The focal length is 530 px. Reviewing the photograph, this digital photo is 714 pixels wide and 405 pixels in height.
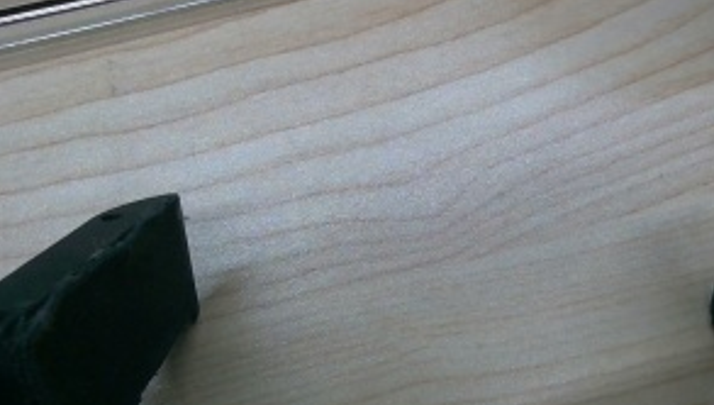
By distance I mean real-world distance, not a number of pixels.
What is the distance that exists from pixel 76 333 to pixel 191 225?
0.046 metres

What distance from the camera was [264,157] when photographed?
11.3 cm

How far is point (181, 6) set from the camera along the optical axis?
0.130 meters

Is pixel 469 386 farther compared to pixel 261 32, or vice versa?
pixel 261 32

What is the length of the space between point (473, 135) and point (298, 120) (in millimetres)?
37

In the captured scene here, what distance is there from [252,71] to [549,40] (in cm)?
6.8

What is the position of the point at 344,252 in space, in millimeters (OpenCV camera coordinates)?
(-2, 10, 103)

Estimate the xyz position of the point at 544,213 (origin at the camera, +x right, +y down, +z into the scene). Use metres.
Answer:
(0.038, 0.002, 0.102)

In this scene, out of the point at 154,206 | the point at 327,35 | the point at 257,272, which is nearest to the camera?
the point at 154,206

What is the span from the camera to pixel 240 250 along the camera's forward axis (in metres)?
0.105

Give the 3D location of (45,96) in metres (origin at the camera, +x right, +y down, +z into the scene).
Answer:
(-0.067, -0.023, 0.123)

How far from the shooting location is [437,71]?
118mm

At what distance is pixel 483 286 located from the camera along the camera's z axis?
97 millimetres

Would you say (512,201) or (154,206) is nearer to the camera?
(154,206)

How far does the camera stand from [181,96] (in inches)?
4.75

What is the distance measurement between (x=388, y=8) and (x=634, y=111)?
0.200 ft

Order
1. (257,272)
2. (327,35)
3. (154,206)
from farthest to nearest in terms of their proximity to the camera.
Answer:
(327,35) → (257,272) → (154,206)

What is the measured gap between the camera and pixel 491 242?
0.101 meters

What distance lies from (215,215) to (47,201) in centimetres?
3.4

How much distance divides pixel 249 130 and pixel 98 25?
46 millimetres

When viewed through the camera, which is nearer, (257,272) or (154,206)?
(154,206)

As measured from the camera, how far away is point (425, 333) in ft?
0.311

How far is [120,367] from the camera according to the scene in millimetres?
70
